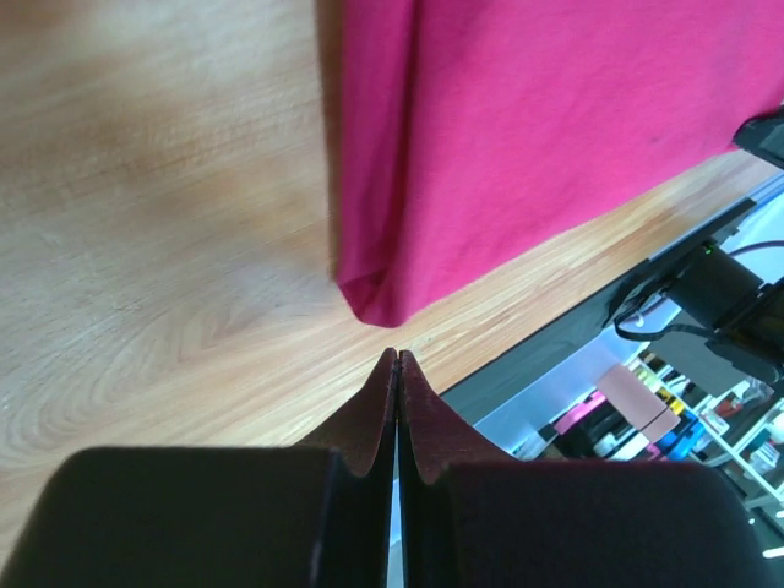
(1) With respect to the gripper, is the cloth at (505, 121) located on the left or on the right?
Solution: Right.
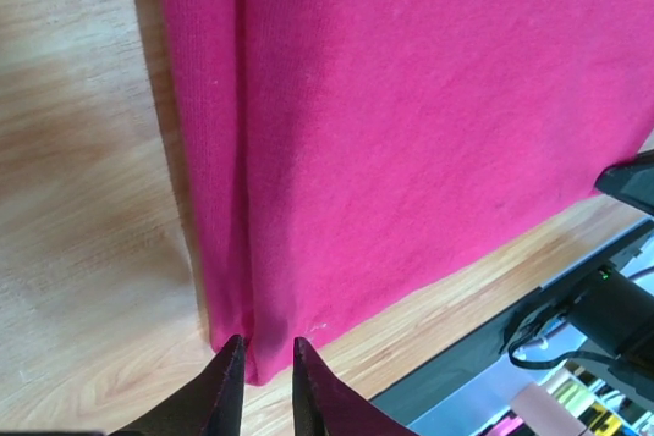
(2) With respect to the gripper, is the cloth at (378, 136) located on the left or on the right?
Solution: Right.
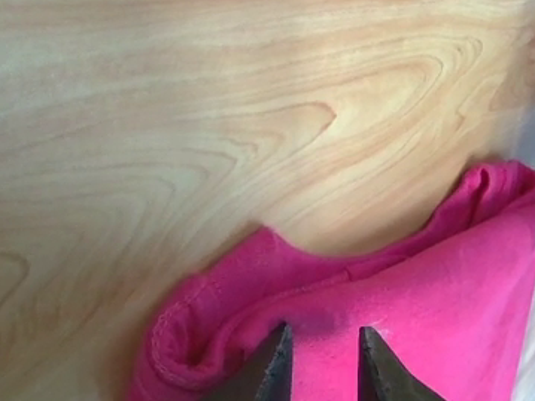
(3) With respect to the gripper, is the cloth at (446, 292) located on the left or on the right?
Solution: Right.
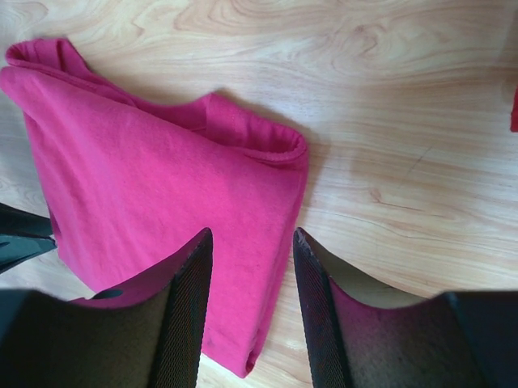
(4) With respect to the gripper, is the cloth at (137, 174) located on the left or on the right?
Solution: Left.
